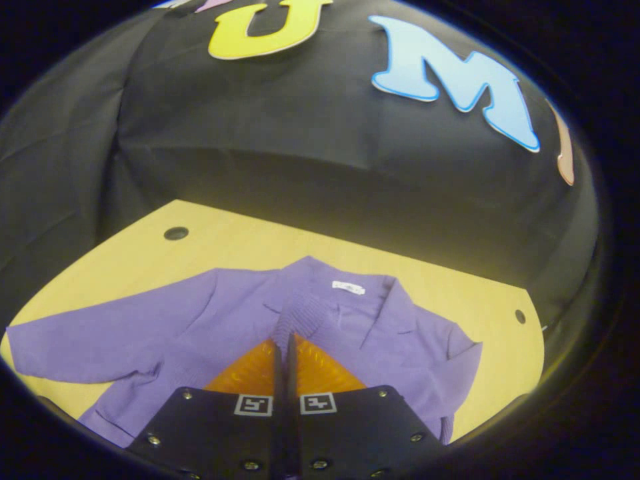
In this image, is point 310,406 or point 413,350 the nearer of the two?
point 310,406

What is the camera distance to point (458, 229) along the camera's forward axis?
38.0 cm

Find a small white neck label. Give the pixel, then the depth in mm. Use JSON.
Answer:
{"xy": [347, 287], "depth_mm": 326}

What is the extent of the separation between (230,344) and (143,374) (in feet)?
0.374

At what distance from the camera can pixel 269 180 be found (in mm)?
408

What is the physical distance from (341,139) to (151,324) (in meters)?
0.431

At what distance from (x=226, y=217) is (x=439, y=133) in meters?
0.480

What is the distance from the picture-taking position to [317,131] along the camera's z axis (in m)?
0.339

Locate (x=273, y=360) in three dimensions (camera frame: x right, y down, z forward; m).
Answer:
(-0.023, 0.077, 0.100)

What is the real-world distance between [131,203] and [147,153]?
0.233 meters

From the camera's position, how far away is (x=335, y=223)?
1.428ft

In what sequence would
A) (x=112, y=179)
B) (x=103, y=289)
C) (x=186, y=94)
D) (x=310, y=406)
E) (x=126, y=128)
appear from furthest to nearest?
(x=112, y=179) > (x=126, y=128) > (x=186, y=94) > (x=103, y=289) > (x=310, y=406)

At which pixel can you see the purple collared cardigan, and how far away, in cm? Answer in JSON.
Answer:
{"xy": [189, 327], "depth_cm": 19.9}

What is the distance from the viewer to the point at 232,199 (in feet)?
1.476

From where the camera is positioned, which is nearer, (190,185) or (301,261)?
(301,261)

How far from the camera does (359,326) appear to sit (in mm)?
265

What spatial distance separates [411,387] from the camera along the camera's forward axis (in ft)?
0.574

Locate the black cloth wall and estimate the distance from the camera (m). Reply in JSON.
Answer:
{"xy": [289, 133], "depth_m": 0.348}

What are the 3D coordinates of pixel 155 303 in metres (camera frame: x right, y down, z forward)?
(-0.214, 0.097, 0.210)

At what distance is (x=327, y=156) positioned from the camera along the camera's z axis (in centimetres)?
36.1

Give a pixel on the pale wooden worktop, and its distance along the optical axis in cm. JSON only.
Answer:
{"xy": [229, 240], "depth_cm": 37.6}
